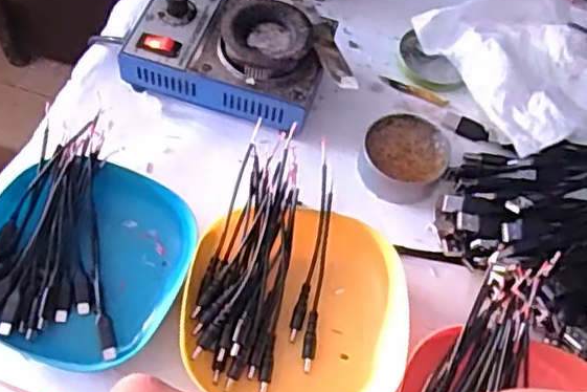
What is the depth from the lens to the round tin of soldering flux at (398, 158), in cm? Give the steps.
Opposite edges: (357, 160), (450, 160)
Actual size across the view ≈ 7.1 cm
Size in the image = 450 - 357 = 93 px
Focal length ≈ 680 px
Distance from the camera = focal length * actual size / size in the image = 680 * 7.1 / 93 = 51.9 cm
